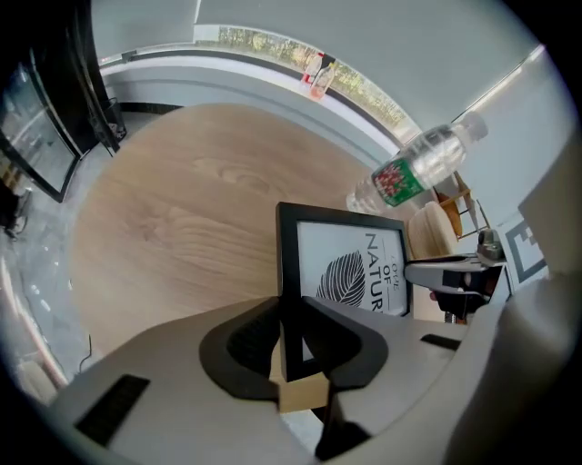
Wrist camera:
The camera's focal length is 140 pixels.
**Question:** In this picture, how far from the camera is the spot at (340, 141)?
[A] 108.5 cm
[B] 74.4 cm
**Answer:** B

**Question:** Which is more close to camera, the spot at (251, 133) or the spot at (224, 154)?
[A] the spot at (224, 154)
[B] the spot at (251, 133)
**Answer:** A

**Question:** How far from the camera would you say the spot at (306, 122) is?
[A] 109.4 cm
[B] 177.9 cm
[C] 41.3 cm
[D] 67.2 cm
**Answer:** D

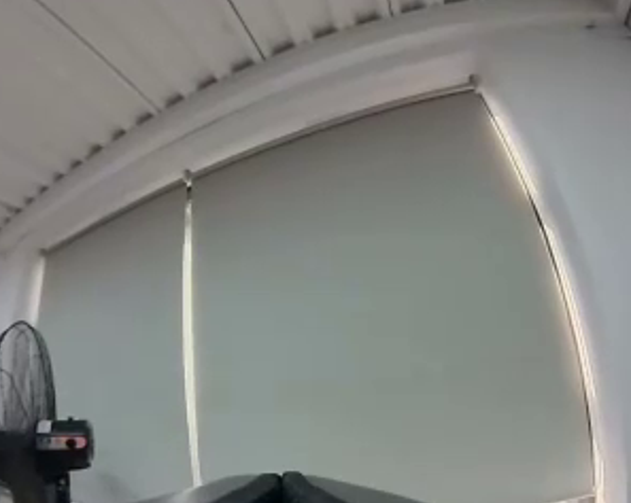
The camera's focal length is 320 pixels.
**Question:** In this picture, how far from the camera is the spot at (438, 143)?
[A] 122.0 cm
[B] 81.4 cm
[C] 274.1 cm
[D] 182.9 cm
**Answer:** D

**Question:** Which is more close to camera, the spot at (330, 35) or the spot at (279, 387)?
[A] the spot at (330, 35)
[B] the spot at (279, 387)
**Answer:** B

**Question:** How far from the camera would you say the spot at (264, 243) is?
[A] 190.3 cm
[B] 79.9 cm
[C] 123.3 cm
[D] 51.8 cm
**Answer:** A

